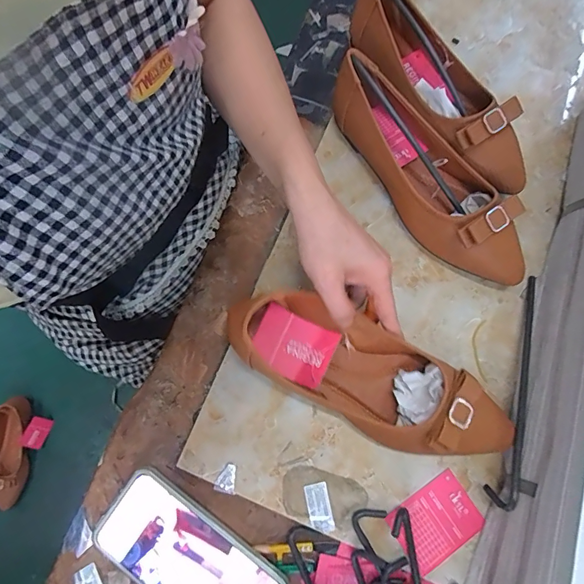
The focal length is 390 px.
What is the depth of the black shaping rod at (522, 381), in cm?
35.9
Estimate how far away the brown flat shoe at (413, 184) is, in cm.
38.8
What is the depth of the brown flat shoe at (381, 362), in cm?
33.7
